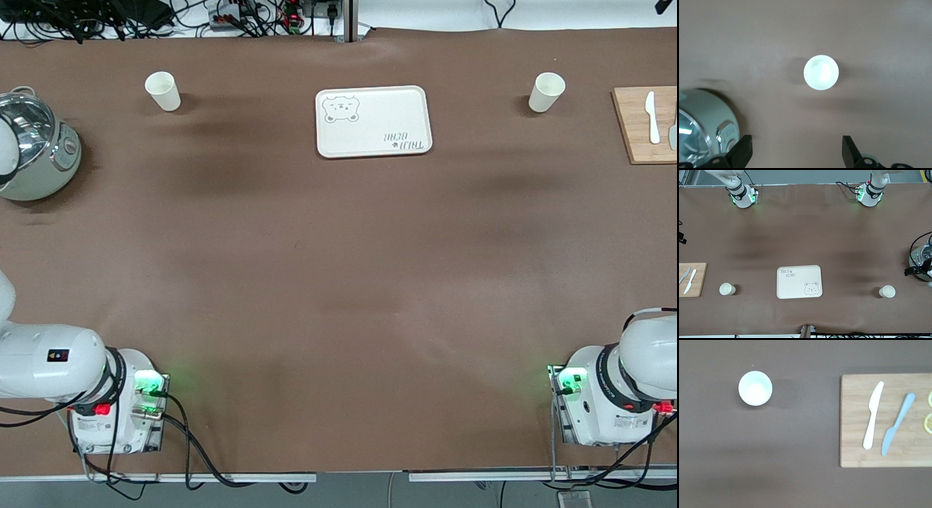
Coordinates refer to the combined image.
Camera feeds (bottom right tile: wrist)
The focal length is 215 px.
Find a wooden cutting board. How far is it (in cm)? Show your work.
Position in the image: (856, 425)
Edges: (898, 373), (900, 466)
Size in the image = sqrt((900 - 898)**2 + (466 - 373)**2) = 93 px
True size ~ 23.6 cm
Depth = focal length * true size / size in the image = 215 * 23.6 / 93 = 54.6 cm
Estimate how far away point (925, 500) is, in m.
0.579
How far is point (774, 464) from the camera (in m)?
0.580
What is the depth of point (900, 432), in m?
0.549
